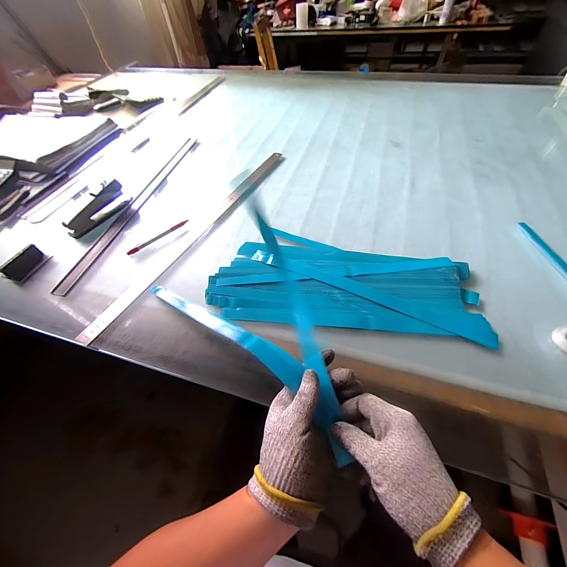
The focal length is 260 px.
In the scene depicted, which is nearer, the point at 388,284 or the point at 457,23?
the point at 388,284

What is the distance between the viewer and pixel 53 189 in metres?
0.665

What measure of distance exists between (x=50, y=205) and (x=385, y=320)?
0.796 m

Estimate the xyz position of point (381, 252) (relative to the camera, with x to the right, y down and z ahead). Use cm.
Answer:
(18.2, -5.9, 47.6)

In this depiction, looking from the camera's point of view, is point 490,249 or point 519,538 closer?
point 490,249

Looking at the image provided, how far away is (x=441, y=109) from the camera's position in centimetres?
82.7

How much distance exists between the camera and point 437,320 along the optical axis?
0.376 m

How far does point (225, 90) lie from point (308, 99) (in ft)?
1.249

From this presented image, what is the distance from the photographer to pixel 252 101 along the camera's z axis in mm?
940

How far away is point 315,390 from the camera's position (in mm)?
263

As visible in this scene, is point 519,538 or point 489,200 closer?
point 489,200

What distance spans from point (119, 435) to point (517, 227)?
5.166 ft

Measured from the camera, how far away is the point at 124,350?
0.376 metres

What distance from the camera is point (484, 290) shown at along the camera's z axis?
1.366 ft

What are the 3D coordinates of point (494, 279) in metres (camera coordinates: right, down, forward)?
(0.351, -0.006, 0.425)

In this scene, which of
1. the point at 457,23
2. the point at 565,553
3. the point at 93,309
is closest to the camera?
the point at 93,309

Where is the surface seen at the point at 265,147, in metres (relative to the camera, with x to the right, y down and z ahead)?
(-0.051, -0.392, 0.737)

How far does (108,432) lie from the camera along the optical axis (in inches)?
44.94

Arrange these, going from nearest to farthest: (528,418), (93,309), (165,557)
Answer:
1. (165,557)
2. (528,418)
3. (93,309)

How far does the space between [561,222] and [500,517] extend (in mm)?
883

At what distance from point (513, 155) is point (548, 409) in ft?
2.098

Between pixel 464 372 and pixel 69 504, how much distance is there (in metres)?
1.649

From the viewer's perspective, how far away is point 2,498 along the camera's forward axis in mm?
1020
